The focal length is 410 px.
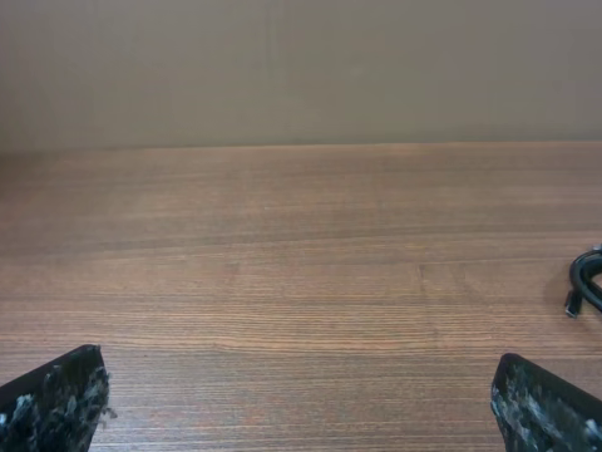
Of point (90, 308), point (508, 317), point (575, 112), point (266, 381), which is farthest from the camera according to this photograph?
point (575, 112)

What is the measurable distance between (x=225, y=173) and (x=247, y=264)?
0.20 m

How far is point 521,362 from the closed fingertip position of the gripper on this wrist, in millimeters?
48

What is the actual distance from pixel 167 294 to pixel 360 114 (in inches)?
15.11

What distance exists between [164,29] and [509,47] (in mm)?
457

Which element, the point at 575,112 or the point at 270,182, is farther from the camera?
the point at 575,112

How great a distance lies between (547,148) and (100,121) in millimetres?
650

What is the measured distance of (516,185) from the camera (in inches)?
18.89

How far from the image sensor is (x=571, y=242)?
15.06 inches

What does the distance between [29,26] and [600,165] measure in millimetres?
773

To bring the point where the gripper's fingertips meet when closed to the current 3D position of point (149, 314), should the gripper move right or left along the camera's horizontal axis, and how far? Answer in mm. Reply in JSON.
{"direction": "left", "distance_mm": 122}

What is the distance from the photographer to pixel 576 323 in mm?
301

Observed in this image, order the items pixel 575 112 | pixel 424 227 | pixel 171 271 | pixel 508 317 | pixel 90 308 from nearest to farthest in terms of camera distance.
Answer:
pixel 508 317 → pixel 90 308 → pixel 171 271 → pixel 424 227 → pixel 575 112

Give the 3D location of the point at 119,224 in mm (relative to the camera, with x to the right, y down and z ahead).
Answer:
(-199, -2, 448)

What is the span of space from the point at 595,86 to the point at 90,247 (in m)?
0.67

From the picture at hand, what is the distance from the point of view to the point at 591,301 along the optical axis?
293 mm

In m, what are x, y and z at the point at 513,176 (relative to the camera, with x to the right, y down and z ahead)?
(0.263, -0.061, 0.498)

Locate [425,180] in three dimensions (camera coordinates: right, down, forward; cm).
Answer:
(15.4, -5.6, 49.9)

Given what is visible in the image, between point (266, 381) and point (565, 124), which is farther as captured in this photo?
point (565, 124)

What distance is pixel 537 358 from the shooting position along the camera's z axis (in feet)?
0.91

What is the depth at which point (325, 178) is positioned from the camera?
51.4cm

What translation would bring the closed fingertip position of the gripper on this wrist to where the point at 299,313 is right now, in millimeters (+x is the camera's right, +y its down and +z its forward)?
(-2, 35, 228)

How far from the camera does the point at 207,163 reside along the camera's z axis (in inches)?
22.28

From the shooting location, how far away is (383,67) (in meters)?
0.55

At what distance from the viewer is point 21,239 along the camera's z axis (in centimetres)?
43.1

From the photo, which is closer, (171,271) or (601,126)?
(171,271)

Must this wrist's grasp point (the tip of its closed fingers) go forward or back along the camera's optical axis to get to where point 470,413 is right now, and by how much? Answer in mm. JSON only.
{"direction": "forward", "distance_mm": 151}
